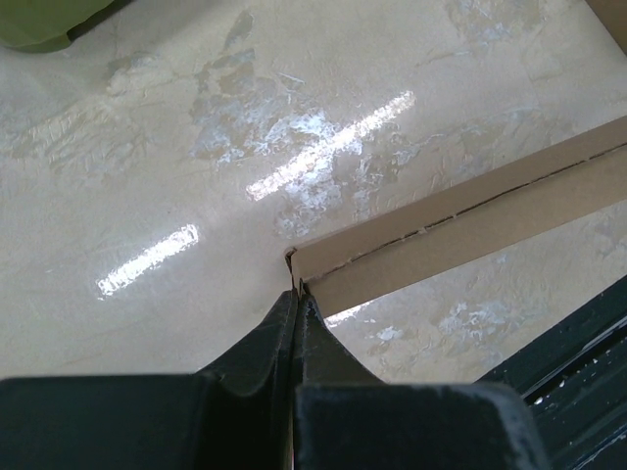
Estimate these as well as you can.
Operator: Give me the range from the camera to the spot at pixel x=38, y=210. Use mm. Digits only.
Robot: 272
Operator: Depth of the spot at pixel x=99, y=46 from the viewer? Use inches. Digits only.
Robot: 10.8
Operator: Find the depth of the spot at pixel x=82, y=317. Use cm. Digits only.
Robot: 27.6
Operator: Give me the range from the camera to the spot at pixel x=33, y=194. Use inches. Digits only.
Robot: 10.7
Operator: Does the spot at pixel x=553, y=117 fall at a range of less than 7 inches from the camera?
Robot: no
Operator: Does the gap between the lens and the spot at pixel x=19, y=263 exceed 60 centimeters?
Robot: no
